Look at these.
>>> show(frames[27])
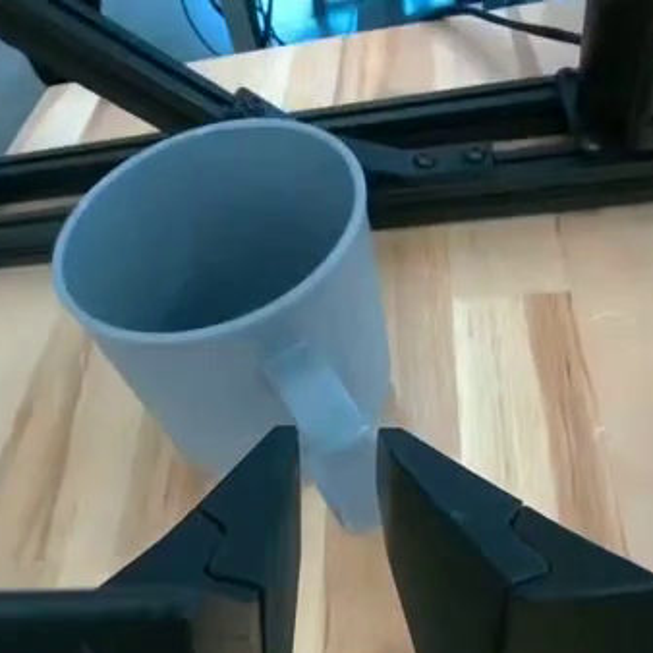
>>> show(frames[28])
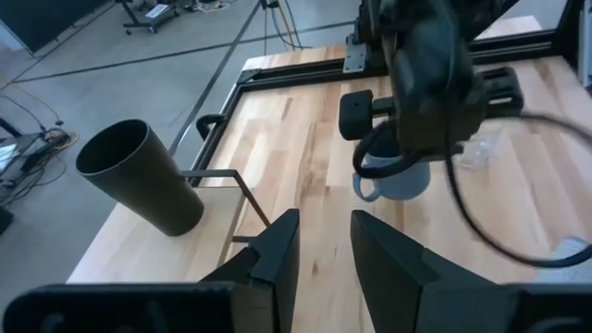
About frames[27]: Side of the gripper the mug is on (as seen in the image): left
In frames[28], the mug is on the right.
